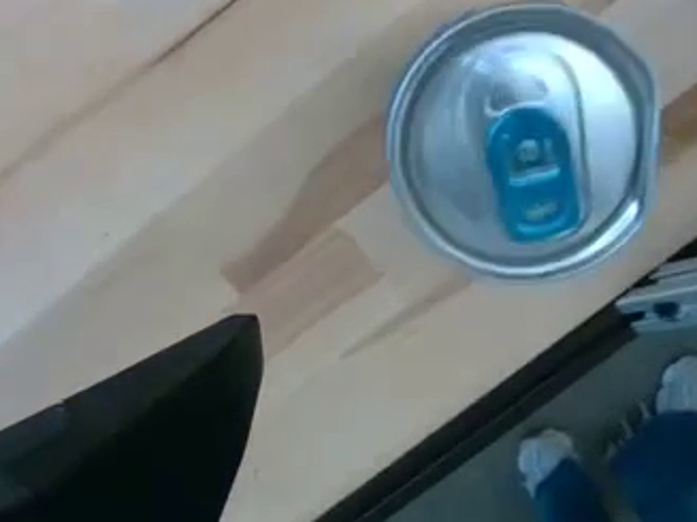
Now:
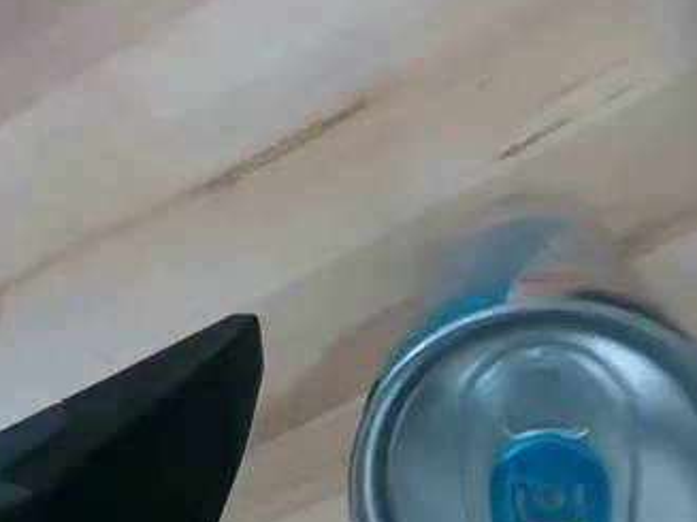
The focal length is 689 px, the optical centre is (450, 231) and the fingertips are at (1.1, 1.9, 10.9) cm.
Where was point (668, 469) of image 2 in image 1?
[602, 114]
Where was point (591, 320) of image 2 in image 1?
[532, 17]
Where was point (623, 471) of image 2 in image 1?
[573, 122]
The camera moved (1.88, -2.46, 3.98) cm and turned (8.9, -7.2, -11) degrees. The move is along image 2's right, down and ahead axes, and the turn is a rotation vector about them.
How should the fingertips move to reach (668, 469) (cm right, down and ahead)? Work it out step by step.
Same point in image 1: (602, 114)
Lens distortion: small
Corrected for the turn = (602, 114) rotated by (-8.9, 7.2, 11) degrees = (703, 260)
Disparity in y = 260 - 469 = -209 px
Pixels from centre = 260 - 231 = 29 px
Depth = (focal length * move down - pixels from centre * move ahead) / disparity = (689 * (-2.46) - 29 * 3.98) / (-209) = (-1694.94 - 115.42) / (-209) = -1810.36 / (-209) = 8.7 cm
Right of the camera = (x - centre x) * depth / focal length = (668 - 450) * 8.7 / 689 = 2.8 cm
Down from the camera = (y - centre y) * depth / focal length = (469 - 231) * 8.7 / 689 = 3.0 cm
Offset = (right, down, depth) - fingertips = (2.8, 3.0, 8.7) - (1.1, 1.9, 10.9) = (1.7, 1.1, -2.2) cm
Would the fingertips close on that exact spot? maybe
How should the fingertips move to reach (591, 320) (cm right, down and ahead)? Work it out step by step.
Same point in image 1: (532, 17)
Lens distortion: small
Corrected for the turn = (532, 17) rotated by (-8.9, 7.2, 11) degrees = (646, 153)
Disparity in y = 153 - 320 = -167 px
Pixels from centre = 153 - 231 = -78 px
Depth = (focal length * move down - pixels from centre * move ahead) / disparity = (689 * (-2.46) - (-78) * 3.98) / (-167) = (-1694.94 - (-310.44)) / (-167) = -1384.5 / (-167) = 8.3 cm
Right of the camera = (x - centre x) * depth / focal length = (591 - 450) * 8.3 / 689 = 1.7 cm
Down from the camera = (y - centre y) * depth / focal length = (320 - 231) * 8.3 / 689 = 1.1 cm
Offset = (right, down, depth) - fingertips = (1.7, 1.1, 8.3) - (1.1, 1.9, 10.9) = (0.6, -0.8, -2.6) cm
Would the fingertips close on that exact spot? maybe
